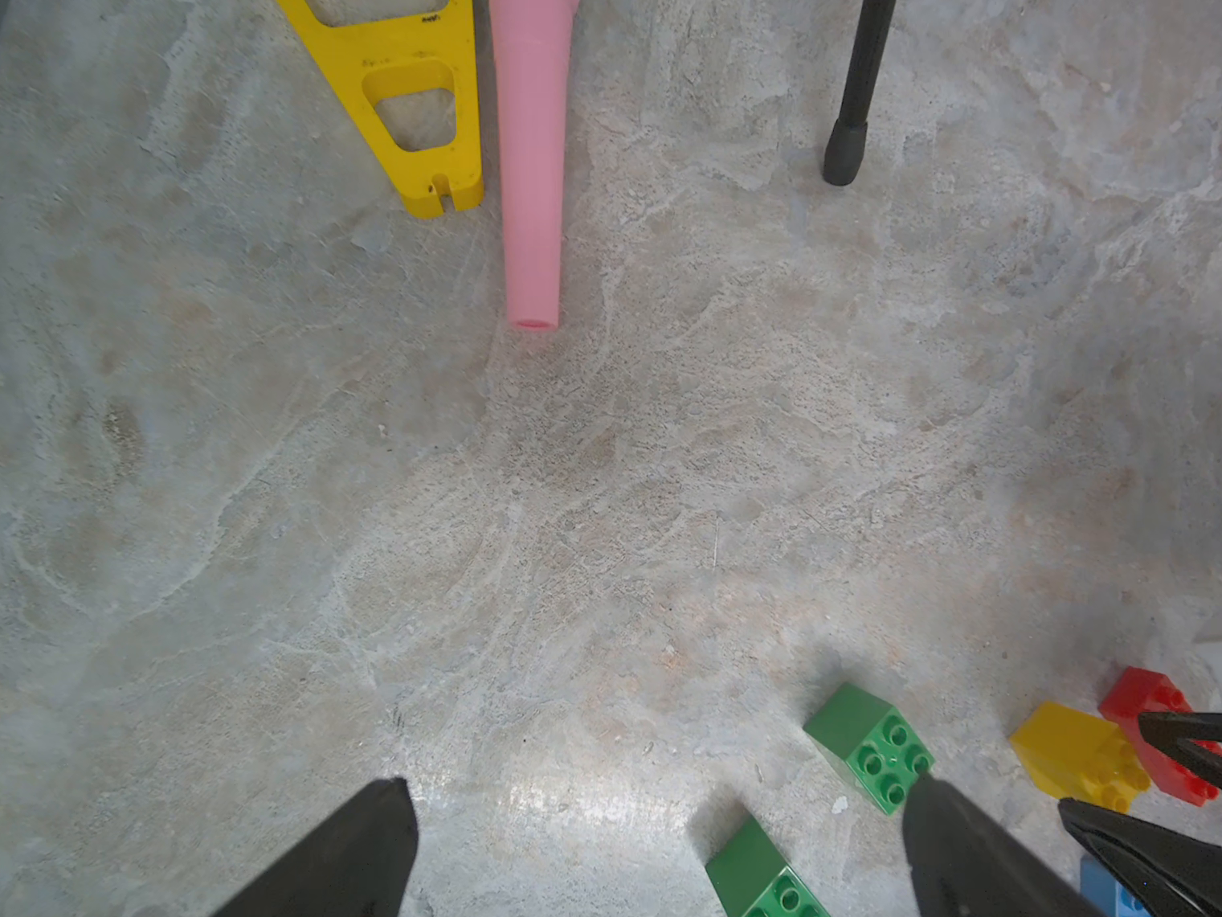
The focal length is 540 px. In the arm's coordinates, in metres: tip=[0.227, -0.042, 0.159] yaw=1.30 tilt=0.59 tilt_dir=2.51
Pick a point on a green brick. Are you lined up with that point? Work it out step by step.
Green brick: pixel (872, 745)
Going straight down, the gripper lands at: (584, 643)
Error right in the image ≈ 0.121 m
Error up in the image ≈ -0.041 m
Image right, in the arm's axes = (cos(yaw), sin(yaw)) = (cos(1.30), sin(1.30)) = (0.267, 0.964)
Image up, in the arm's axes = (-sin(yaw), cos(yaw)) = (-0.964, 0.267)
Move = error right × image right + error up × image up = 0.121 × (0.267, 0.964) + (-0.041) × (-0.964, 0.267) = (0.072, 0.106) m
New position = tip + move = (0.227, -0.042) + (0.072, 0.106) = (0.299, 0.064) m
Length of the move = √(0.072² + 0.106²) = 0.128 m
Lined up (within 0.02 m)? 0.128 ≥ 0.02, so no
